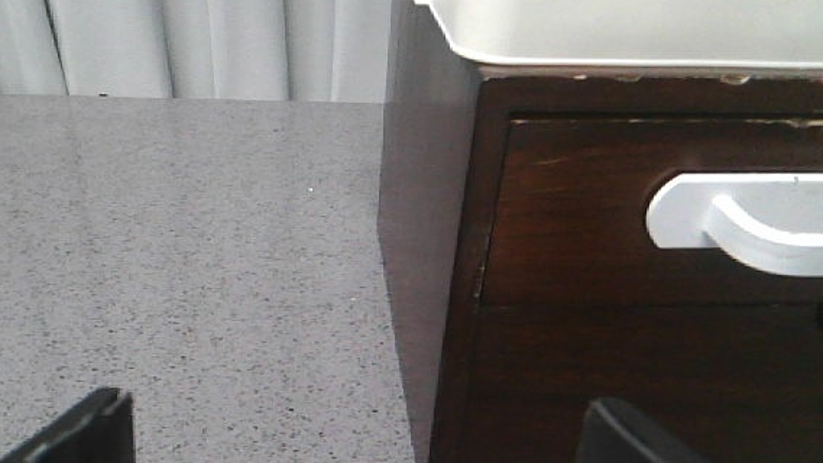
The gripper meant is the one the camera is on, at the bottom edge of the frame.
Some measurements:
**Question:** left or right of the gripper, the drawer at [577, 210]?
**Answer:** right

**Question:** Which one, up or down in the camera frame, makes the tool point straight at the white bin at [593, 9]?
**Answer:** up

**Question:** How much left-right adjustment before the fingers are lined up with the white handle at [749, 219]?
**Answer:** 132 millimetres to the right

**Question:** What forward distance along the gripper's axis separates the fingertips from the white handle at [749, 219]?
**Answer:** 128 millimetres

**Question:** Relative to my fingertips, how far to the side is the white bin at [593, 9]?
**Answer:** 76 millimetres to the right

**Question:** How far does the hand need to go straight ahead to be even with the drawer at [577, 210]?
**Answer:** 145 millimetres

